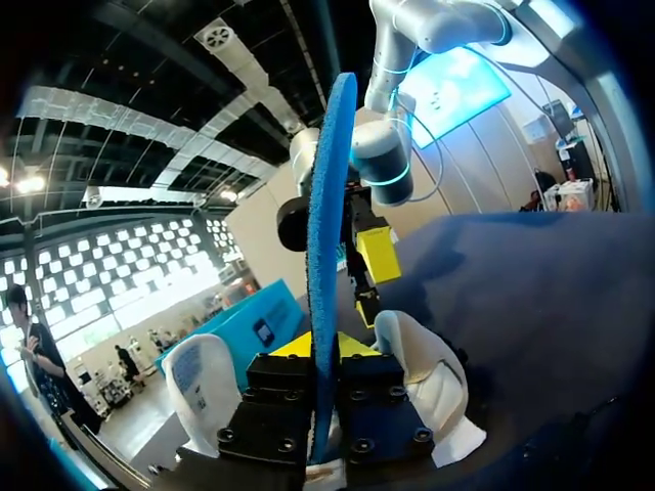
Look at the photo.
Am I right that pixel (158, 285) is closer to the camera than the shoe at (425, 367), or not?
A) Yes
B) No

B

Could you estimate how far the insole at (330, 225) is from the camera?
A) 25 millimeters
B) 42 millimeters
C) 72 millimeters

C

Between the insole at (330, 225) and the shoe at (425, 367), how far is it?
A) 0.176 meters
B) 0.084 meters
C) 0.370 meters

B

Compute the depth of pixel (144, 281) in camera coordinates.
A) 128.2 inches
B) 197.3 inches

B

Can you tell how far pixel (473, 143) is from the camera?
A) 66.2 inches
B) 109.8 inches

A

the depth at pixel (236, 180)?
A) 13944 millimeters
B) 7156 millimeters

B

